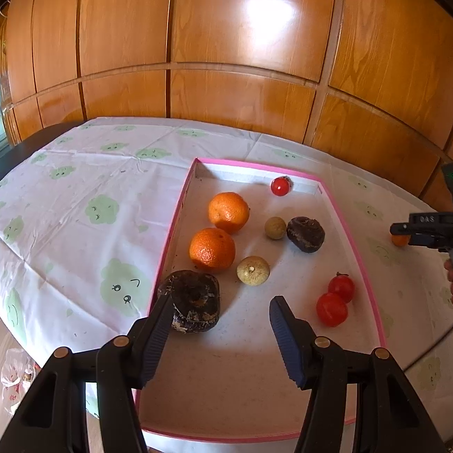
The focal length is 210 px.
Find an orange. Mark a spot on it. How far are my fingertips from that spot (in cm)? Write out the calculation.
Where the fingertips would meet: at (220, 298), depth: about 13.1 cm
Orange: at (229, 211), depth: about 19.9 cm
Ahead = object depth - fingertip depth = 19.9 - 13.1 = 6.8 cm
Right of the fingertips: about 0.8 cm
Down from the fingertips: about -6.4 cm
Distance = sqrt(ahead^2 + right^2 + down^2) = sqrt(6.8^2 + 0.8^2 + (-6.4)^2) = 9.4 cm
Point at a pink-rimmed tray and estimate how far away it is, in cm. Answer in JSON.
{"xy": [221, 384], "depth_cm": 12.9}
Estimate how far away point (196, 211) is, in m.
0.242
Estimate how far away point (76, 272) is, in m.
0.178
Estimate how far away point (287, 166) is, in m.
0.352
